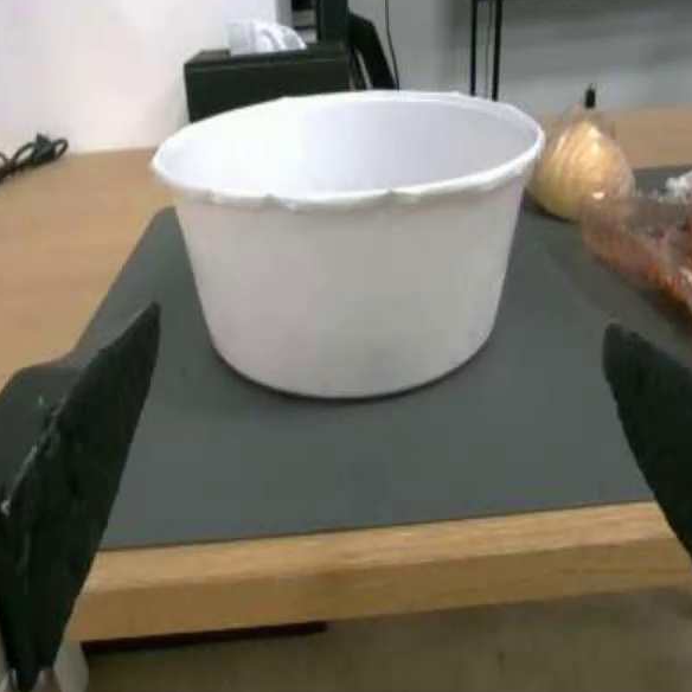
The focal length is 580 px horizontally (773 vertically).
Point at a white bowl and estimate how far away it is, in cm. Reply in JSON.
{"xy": [348, 239], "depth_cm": 27.2}
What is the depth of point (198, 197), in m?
0.281
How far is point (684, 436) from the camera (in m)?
0.096
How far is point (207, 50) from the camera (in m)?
0.798
